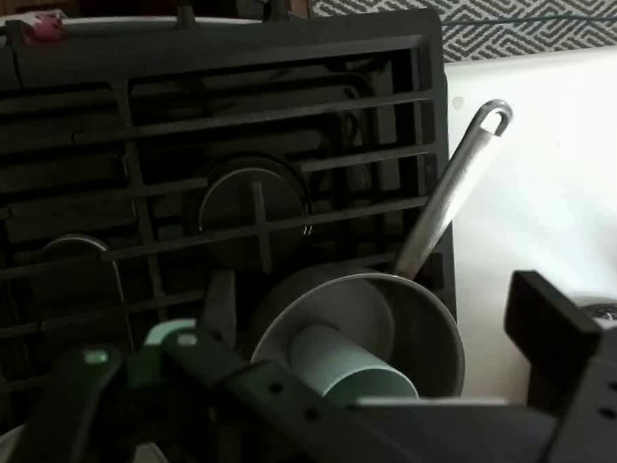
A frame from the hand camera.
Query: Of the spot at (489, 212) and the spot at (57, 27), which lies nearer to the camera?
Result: spot at (57, 27)
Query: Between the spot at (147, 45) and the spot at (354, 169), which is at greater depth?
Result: spot at (354, 169)
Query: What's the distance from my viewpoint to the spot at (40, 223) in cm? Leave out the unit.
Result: 44.4
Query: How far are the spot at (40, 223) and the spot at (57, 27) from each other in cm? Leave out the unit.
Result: 17.2
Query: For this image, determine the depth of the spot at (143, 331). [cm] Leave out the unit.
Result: 48.0
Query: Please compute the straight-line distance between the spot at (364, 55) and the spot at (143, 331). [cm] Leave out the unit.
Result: 33.7
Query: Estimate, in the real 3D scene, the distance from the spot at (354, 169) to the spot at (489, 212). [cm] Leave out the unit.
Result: 17.1
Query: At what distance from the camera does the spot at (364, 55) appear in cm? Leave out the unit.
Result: 48.2
